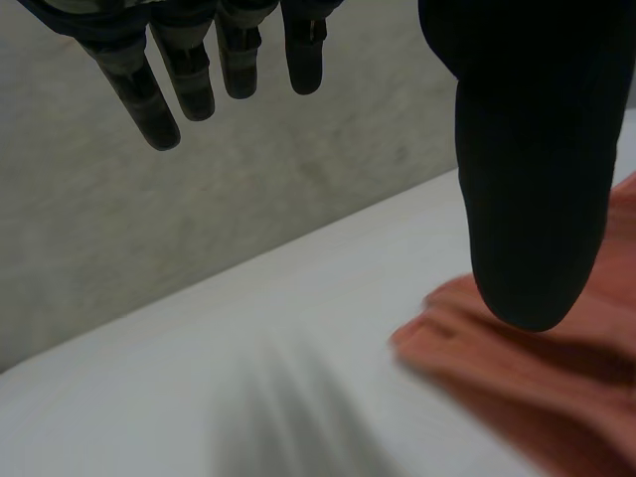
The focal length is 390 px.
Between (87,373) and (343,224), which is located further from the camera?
(343,224)

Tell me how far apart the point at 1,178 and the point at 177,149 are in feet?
0.810

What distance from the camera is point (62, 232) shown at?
23.41 inches

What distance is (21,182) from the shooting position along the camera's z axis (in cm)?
56.6

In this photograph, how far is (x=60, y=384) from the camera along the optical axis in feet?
1.621

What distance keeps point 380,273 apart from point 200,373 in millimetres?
264

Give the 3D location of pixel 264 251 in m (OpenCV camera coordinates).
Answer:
(-0.097, 0.018, 0.699)

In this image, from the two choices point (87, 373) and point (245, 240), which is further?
point (245, 240)

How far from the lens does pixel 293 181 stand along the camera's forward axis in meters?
0.699

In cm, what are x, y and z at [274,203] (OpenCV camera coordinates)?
(-7.8, -6.9, 69.4)

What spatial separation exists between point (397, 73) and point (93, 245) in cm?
60.8

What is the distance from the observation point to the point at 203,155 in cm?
64.1

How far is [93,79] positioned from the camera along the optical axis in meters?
0.573

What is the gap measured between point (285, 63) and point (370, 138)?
20.1 centimetres

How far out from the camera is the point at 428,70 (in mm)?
744

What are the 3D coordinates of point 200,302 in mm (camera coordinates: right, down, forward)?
(-183, 94, 600)

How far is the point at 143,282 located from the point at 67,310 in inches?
4.76

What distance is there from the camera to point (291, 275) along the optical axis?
60.0cm

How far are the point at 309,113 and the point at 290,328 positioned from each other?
389 millimetres

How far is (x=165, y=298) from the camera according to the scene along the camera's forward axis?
652mm
